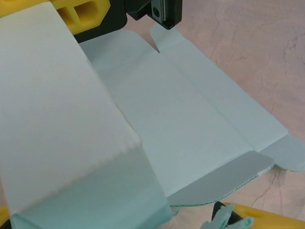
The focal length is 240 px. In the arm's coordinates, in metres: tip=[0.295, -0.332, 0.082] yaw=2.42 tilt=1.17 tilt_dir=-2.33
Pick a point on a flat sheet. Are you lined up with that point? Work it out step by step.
Flat sheet: at (191, 120)
Spot straight below the gripper: (124, 215)
Offset right in the image ≈ 0.068 m
Offset up in the image ≈ 0.109 m
Image right, in the arm's axes = (cos(yaw), sin(yaw)) = (cos(2.42), sin(2.42)) = (-0.751, 0.661)
Image up, in the arm's axes = (-sin(yaw), cos(yaw)) = (-0.661, -0.751)
Move = offset right * image right + offset up * image up = 0.068 * (-0.751, 0.661) + 0.109 * (-0.661, -0.751) = (-0.123, -0.037) m
New position = tip + move = (0.295, -0.332) + (-0.123, -0.037) = (0.172, -0.369) m
Distance to move = sqrt((-0.123)^2 + (-0.037)^2) = 0.128 m
Lined up (within 0.02 m)? 0.128 >= 0.02, so no
